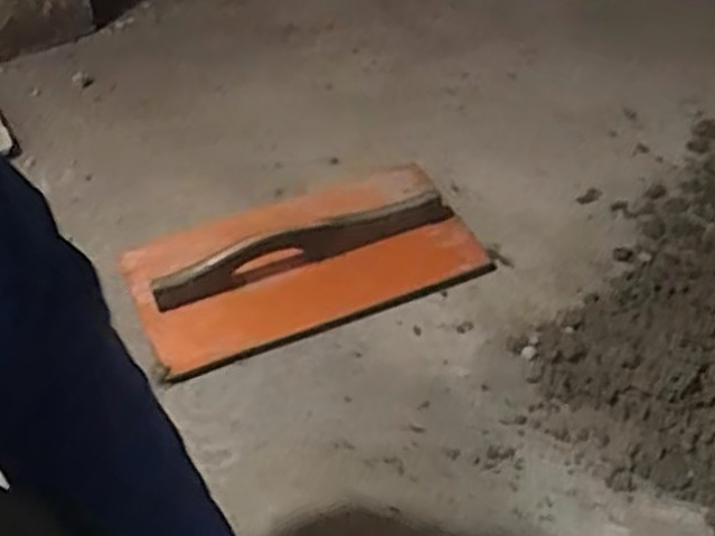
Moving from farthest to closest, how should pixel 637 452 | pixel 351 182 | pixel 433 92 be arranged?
pixel 433 92 → pixel 351 182 → pixel 637 452

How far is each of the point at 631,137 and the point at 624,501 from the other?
1.495 ft

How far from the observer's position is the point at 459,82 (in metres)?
1.066

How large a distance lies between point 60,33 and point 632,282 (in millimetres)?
793

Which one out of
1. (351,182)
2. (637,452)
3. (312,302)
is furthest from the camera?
(351,182)

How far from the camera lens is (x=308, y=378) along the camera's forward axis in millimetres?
783

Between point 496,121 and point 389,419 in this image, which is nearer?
point 389,419

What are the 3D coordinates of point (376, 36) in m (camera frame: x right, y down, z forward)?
(0.025, -0.305, 1.169)

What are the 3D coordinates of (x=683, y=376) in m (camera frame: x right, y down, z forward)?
(0.266, 0.089, 0.744)

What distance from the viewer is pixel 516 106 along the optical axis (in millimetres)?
1050

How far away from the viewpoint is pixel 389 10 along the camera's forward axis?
123.0 cm

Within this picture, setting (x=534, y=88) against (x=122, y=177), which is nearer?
(x=122, y=177)

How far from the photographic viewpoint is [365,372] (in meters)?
0.785

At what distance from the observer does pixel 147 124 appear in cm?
105.9

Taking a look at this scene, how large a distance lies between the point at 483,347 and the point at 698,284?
0.206 metres

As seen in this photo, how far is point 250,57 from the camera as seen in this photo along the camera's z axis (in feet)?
3.826

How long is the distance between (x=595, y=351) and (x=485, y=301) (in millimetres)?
120

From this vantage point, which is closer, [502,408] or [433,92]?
[502,408]

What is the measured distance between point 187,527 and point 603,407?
1.485 feet

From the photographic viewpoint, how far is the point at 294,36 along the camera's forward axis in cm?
122.0

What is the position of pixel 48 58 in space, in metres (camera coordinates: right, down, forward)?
(-0.390, -0.264, 1.095)

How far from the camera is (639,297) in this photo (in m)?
0.822

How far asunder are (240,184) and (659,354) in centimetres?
46.2
